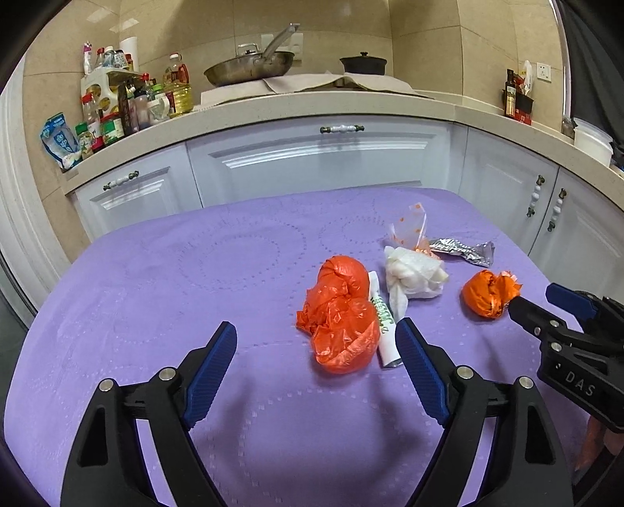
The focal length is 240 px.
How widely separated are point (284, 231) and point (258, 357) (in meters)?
0.173

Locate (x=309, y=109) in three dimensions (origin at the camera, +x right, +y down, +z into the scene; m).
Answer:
(-0.016, -0.363, 0.488)

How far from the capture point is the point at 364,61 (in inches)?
24.84

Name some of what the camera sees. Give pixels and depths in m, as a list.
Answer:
- white paper wad (413,277): 0.180 m
- crumpled red bag (339,316): 0.151 m
- purple tablecloth (156,280): 0.241 m
- orange bag (487,292): 0.160 m

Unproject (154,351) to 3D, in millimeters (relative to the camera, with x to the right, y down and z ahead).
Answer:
(-144, 79, 167)

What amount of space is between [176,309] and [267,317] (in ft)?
0.323

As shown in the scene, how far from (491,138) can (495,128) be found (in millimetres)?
44

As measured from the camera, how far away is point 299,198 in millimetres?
373

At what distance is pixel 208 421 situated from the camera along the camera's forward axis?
126 millimetres

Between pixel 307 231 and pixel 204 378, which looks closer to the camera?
pixel 204 378

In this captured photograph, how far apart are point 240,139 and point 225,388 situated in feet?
1.756

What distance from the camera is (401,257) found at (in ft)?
0.613

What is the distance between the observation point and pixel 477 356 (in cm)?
14.8

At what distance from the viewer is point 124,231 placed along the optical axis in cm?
35.4

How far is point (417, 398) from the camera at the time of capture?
0.133 metres

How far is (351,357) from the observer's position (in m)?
0.128

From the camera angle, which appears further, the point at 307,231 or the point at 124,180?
the point at 124,180

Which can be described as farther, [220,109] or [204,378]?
[220,109]
